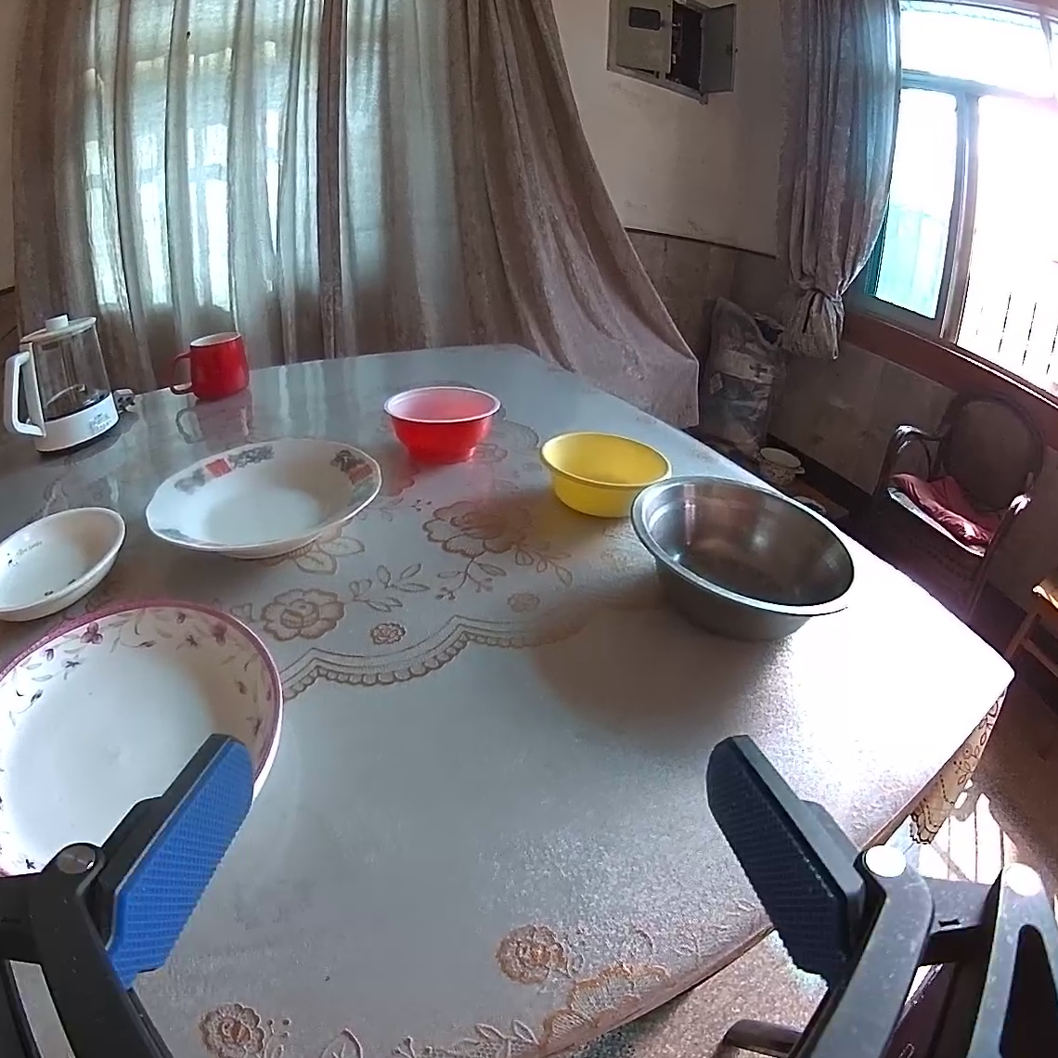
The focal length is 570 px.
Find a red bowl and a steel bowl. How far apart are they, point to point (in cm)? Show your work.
Red bowl: at (442, 424), depth ~ 51.3 cm
Steel bowl: at (751, 562), depth ~ 41.4 cm
Gap across the image ~ 28.0 cm
Depth gap = 51.3 - 41.4 = 9.9 cm
Total distance = sqrt(gap across the image**2 + depth gap**2) = sqrt(28.0**2 + 9.9**2) = 29.7 cm
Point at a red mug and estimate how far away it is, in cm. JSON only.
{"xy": [214, 357], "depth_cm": 70.0}
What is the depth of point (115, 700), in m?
0.279
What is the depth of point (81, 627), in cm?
30.0
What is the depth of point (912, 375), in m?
1.699
